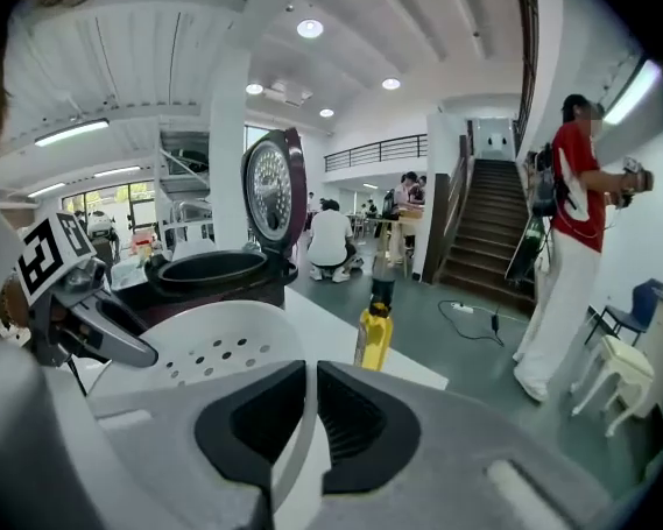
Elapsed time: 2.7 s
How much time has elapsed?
The elapsed time is 2.7 seconds.
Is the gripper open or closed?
Nearly closed
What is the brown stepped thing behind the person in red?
It is a staircase.
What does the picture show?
A gripper's view of a white perforated item and an open-lidded dark appliance on a white table, in a large room with people and a staircase.
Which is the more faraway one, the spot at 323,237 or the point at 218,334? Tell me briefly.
That would be the spot at 323,237.
